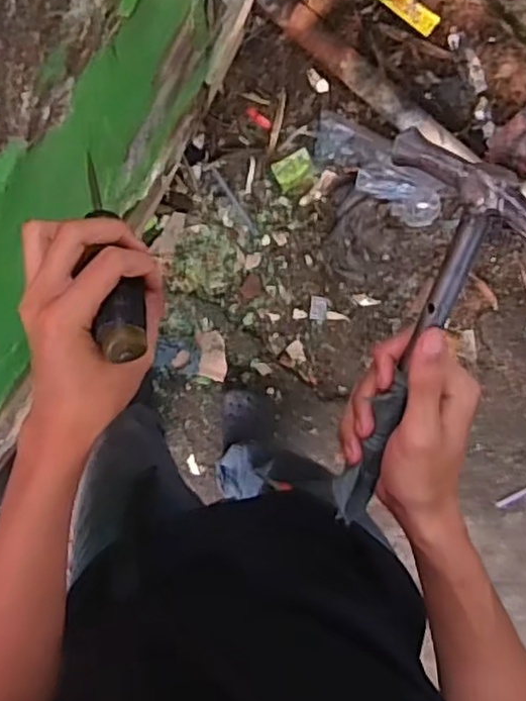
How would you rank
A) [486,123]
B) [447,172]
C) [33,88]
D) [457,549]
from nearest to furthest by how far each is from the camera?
[447,172], [457,549], [33,88], [486,123]

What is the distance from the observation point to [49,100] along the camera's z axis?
18.95 inches

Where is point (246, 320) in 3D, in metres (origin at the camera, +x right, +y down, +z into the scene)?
(-0.032, -0.059, 1.397)

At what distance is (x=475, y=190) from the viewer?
0.329 meters

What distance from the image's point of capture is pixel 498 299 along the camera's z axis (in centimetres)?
137.7

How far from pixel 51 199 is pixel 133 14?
154 millimetres

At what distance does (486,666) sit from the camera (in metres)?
0.424

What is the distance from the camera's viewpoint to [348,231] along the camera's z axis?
1.398 metres

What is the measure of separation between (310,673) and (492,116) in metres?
1.144

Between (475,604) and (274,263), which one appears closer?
(475,604)

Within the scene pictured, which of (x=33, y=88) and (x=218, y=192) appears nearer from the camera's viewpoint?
(x=33, y=88)

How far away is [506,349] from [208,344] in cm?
60.3

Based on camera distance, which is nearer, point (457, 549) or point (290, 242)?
point (457, 549)

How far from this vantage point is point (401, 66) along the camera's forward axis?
1328mm

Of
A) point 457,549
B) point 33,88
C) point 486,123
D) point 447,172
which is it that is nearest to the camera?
point 447,172

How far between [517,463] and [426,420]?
44.64 inches

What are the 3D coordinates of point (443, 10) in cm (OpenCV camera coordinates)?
(34.0, -63.7, 131.3)

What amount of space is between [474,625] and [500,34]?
1.222 meters

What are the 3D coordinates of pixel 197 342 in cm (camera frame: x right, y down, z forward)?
(-13.1, -1.4, 139.5)

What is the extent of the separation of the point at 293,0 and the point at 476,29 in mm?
348

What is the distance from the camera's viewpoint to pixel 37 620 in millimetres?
428

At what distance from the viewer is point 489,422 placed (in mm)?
1401

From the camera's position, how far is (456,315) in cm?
140.2
